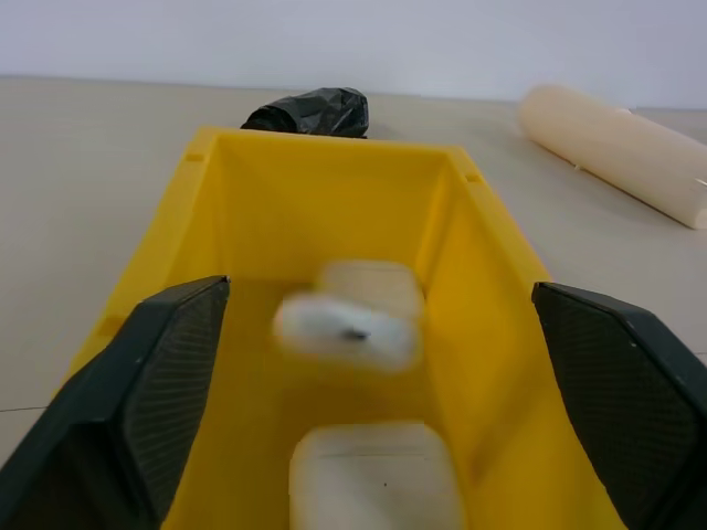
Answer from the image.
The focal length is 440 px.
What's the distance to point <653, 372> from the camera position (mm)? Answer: About 62 mm.
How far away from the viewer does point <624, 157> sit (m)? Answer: About 0.38 m.
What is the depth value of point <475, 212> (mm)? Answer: About 166 mm.
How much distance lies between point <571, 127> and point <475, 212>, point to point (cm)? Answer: About 32 cm.
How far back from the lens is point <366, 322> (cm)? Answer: About 18 cm.
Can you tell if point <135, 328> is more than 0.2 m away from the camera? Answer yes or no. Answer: No.
